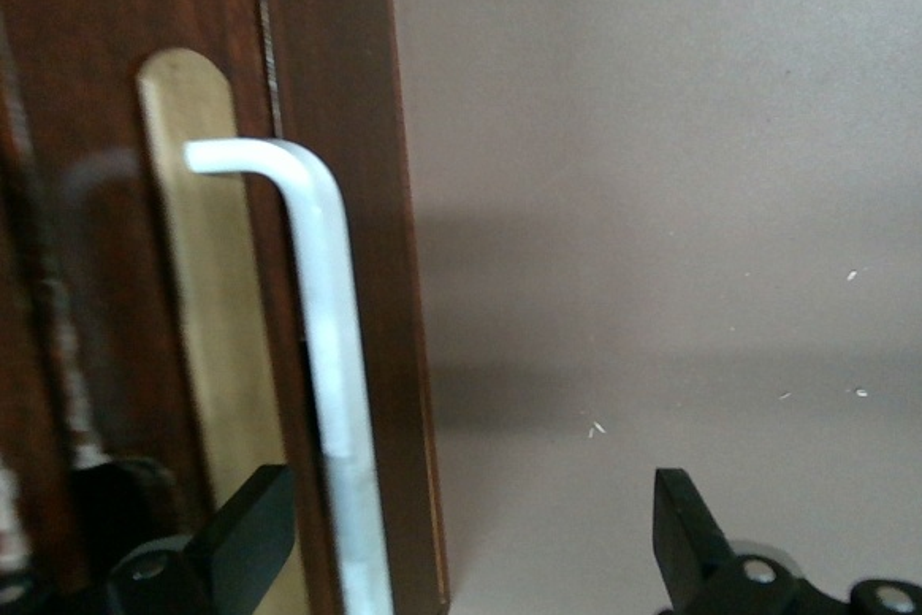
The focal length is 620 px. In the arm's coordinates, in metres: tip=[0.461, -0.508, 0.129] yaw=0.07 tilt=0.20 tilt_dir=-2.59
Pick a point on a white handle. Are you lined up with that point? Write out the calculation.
White handle: pixel (304, 179)
Going straight down, the gripper lands at: (542, 345)
Gap right in the picture ≈ -0.036 m
Gap up in the picture ≈ 0.086 m
Picture right, in the arm's axes = (cos(yaw), sin(yaw)) = (cos(0.07), sin(0.07)) = (0.998, 0.070)
Picture up, in the arm's axes = (-sin(yaw), cos(yaw)) = (-0.070, 0.998)
Move = gap right × picture right + gap up × picture up = -0.036 × (0.998, 0.070) + 0.086 × (-0.070, 0.998) = (-0.042, 0.083) m
New position = tip + move = (0.461, -0.508) + (-0.042, 0.083) = (0.419, -0.425) m
Length of the move = √((-0.042)² + 0.083²) = 0.093 m
Lined up (within 0.02 m)? 0.093 ≥ 0.02, so no
